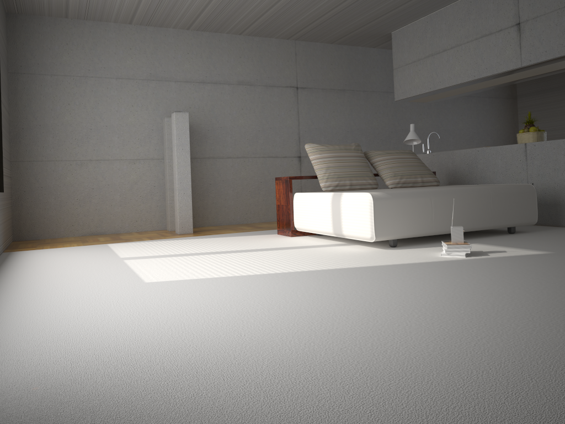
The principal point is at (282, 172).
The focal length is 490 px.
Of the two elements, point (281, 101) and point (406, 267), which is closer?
point (406, 267)

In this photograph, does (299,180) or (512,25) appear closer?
(512,25)

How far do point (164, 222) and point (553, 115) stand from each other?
8.11m

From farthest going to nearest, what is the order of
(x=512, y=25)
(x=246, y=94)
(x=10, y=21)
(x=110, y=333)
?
(x=246, y=94) → (x=10, y=21) → (x=512, y=25) → (x=110, y=333)

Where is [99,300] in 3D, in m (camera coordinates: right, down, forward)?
(-1.07, 0.74, 2.84)

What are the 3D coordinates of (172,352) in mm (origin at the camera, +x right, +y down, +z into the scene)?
(-424, 691, 1879)

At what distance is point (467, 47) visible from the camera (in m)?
6.85

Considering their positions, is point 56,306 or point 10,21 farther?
point 10,21

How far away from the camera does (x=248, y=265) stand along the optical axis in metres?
3.83

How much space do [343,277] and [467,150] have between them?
4.44m

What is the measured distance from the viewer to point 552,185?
5.74 metres

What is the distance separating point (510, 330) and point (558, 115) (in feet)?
31.2

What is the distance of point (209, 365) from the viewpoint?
68.1 inches

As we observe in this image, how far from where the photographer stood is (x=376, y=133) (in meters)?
9.24

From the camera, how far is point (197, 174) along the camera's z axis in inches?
305

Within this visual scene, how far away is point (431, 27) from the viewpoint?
24.6 feet

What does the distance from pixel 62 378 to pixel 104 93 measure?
6.15m

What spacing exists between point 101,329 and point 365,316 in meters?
1.21

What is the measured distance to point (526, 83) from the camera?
35.0ft

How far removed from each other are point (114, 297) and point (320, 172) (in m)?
3.27

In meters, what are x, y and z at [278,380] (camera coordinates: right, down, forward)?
(-0.01, 0.67, 1.57)

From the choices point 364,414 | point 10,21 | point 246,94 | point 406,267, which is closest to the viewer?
point 364,414

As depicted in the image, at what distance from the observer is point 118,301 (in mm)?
2791
